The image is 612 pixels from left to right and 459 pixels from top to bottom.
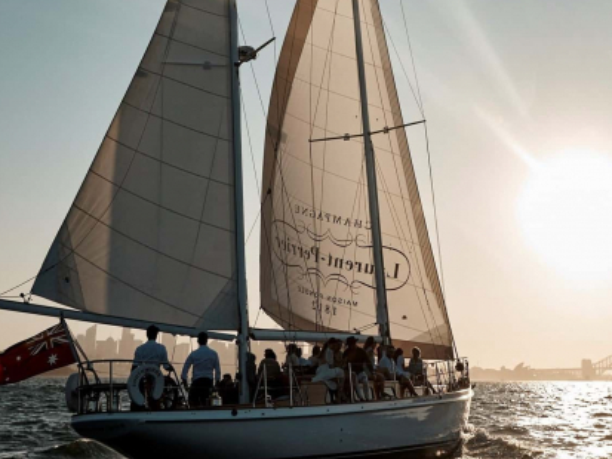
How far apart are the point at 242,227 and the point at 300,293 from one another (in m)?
5.03

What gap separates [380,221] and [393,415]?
6.97m

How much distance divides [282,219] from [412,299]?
4.45 meters

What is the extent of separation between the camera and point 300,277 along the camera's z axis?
60.8 feet

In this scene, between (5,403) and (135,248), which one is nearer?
(135,248)

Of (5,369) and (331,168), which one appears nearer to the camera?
(5,369)

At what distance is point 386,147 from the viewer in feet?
66.9

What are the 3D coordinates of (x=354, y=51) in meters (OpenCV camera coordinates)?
(1.55, -5.63, 20.82)

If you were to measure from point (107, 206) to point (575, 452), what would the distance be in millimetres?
15400

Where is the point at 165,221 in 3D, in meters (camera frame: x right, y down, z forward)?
(-2.83, -0.16, 13.60)

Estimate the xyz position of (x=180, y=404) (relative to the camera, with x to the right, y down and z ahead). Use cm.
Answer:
(-238, 334, 1276)

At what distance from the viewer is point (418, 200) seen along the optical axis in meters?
20.5

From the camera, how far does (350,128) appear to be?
2002 cm

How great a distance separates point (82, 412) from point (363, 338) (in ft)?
23.2

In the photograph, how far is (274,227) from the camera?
747 inches

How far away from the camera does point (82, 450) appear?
780 inches

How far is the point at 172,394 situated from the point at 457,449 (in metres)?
8.13

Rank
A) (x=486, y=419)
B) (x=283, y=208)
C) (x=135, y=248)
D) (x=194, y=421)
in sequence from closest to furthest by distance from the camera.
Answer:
(x=194, y=421) < (x=135, y=248) < (x=283, y=208) < (x=486, y=419)

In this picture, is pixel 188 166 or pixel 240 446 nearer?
pixel 240 446

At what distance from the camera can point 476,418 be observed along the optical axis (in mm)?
35097

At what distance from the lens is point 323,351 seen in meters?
14.1

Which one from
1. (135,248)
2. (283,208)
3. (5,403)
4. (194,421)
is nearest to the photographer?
(194,421)

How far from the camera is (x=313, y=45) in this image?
20.4 meters
